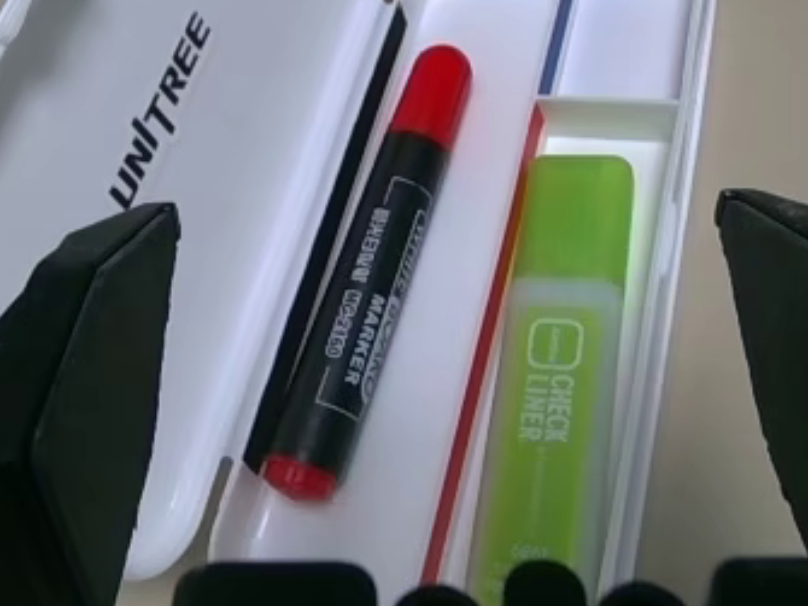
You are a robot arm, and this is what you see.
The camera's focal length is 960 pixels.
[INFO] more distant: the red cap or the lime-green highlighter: the red cap
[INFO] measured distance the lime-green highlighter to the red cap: 8.4 cm
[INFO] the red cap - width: 1.6 cm
